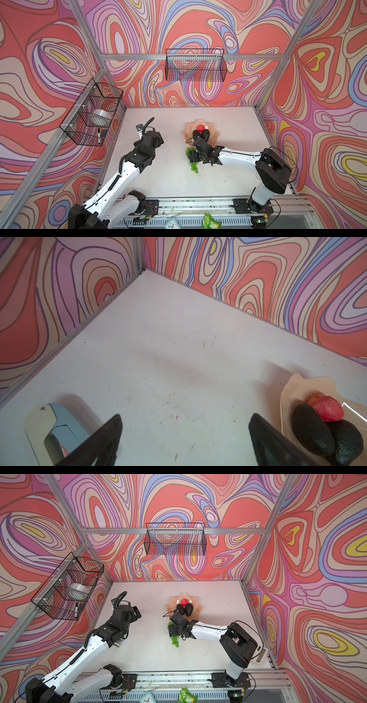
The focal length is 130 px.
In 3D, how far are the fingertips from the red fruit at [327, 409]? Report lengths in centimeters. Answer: 37.6 centimeters
